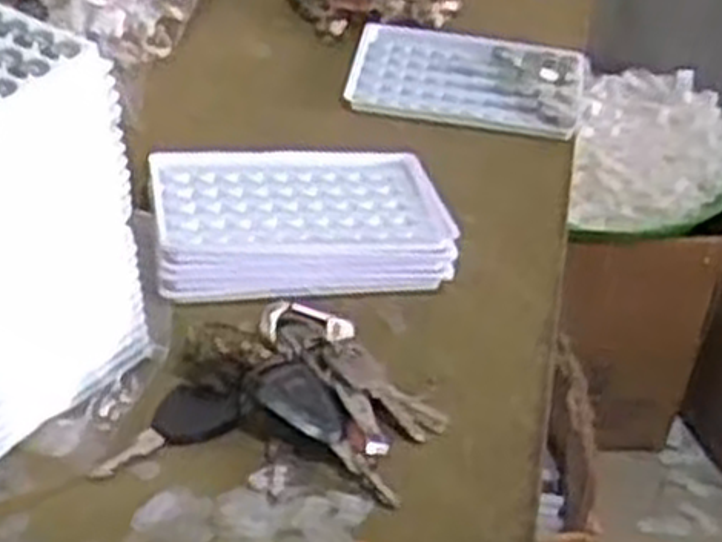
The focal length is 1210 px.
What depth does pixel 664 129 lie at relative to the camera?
4.534 feet

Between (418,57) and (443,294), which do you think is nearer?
(443,294)

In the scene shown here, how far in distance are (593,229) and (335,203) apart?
2.522ft

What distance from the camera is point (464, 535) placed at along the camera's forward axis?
42.8cm

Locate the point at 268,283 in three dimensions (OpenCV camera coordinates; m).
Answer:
(-0.040, 0.005, 0.520)

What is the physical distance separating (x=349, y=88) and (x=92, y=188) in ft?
1.08

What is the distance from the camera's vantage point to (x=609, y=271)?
4.294ft

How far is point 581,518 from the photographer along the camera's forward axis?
3.298 ft

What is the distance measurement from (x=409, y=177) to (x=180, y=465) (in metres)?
0.20

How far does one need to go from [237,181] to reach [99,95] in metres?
0.14

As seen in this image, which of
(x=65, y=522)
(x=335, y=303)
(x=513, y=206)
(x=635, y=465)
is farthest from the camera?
(x=635, y=465)

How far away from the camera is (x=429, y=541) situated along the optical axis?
426 mm

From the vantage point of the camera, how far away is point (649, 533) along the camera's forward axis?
4.486 feet

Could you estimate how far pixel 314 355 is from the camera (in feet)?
1.56

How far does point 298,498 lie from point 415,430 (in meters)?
0.06

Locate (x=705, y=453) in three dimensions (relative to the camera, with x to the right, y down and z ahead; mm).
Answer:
(408, 217, 1430)

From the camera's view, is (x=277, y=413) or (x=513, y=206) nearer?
(x=277, y=413)

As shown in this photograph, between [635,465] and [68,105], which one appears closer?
[68,105]

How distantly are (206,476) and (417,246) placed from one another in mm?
147

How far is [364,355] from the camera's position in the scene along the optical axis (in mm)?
486

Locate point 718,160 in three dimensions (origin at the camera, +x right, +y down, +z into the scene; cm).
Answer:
(39.4, -12.0, 136.5)

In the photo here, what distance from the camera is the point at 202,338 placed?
47.6cm

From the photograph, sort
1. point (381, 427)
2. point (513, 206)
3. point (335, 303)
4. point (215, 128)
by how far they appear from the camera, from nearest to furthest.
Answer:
point (381, 427)
point (335, 303)
point (513, 206)
point (215, 128)
